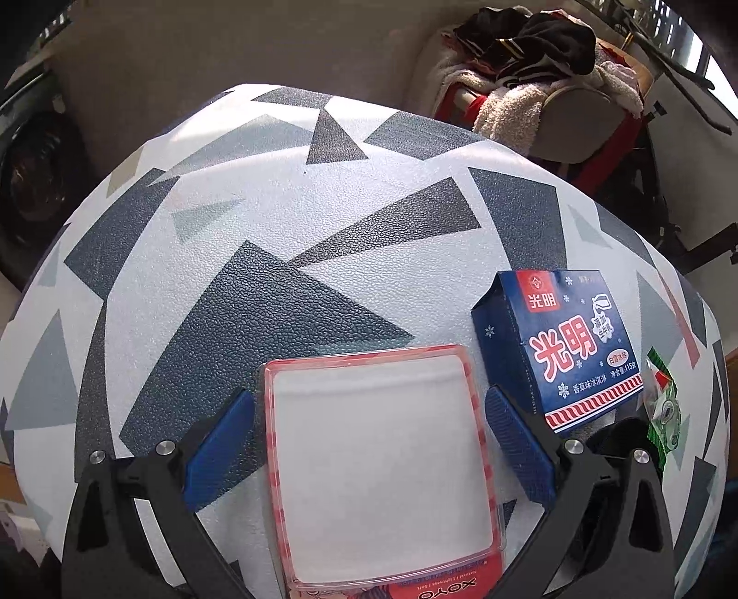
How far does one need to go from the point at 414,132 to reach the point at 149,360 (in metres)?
0.307

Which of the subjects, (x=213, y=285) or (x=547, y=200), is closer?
(x=213, y=285)

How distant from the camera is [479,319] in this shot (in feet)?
0.475

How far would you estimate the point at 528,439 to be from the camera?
72mm

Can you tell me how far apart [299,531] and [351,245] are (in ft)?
0.520

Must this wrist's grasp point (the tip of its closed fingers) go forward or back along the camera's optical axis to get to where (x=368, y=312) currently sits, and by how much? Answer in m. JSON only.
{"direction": "forward", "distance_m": 0.019}

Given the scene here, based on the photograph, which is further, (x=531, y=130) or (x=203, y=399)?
(x=531, y=130)

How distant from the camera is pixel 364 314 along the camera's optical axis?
0.489ft

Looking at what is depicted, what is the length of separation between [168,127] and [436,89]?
2.271ft

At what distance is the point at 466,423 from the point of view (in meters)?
0.124

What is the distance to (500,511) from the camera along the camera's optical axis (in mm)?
101

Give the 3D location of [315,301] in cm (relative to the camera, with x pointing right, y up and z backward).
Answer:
(-2.7, 0.3, -15.1)

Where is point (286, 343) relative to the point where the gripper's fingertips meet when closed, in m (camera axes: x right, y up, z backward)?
(-0.040, 0.016, -0.007)

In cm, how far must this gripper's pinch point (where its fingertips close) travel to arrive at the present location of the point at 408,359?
2.4

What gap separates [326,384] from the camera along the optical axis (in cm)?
12.9

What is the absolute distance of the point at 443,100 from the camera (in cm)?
60.9

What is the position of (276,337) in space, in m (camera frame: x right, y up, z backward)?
(-0.046, -0.015, -0.139)

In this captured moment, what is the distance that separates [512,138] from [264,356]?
590 mm

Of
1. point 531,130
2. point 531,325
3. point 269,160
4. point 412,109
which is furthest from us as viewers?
point 412,109

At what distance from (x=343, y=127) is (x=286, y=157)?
0.080 metres

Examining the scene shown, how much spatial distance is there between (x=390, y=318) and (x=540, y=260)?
0.128 meters

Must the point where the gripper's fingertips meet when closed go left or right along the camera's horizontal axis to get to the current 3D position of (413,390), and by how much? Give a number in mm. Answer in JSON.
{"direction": "right", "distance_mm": 22}

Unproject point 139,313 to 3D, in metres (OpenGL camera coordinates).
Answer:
(-0.143, -0.004, -0.137)

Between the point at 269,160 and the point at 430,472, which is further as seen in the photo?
the point at 269,160

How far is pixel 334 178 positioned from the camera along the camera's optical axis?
205 mm

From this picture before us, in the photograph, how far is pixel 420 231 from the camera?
0.598ft

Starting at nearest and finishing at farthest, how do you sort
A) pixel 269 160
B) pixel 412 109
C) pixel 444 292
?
pixel 444 292, pixel 269 160, pixel 412 109
